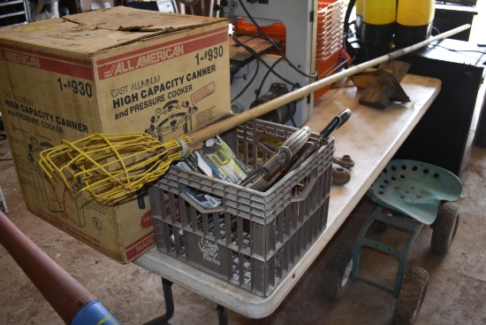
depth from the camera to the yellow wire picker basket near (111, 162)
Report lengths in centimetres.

148.5 cm

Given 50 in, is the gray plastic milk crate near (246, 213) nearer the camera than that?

no

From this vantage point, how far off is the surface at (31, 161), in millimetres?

1796 mm

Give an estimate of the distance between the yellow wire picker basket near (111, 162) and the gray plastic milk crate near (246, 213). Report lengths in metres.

0.307 m

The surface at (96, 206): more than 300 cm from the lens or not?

no

